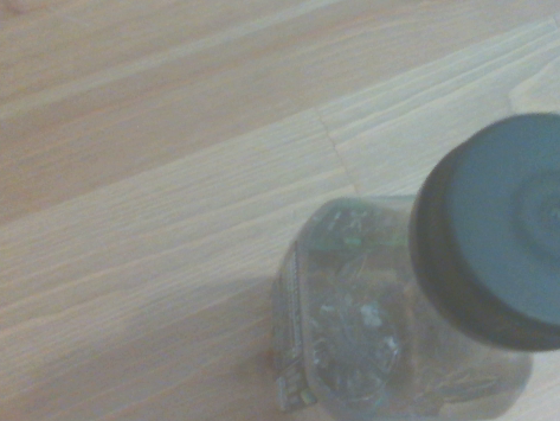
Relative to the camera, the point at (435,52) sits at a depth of 38.2 cm.
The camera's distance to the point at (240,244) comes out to 34.2 cm.
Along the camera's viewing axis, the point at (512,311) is 12.5 cm out.
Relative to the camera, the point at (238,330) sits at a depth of 33.0 cm.
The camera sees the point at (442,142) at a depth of 36.8 cm.
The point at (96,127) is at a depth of 35.1 cm.
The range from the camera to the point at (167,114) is 35.7 cm.
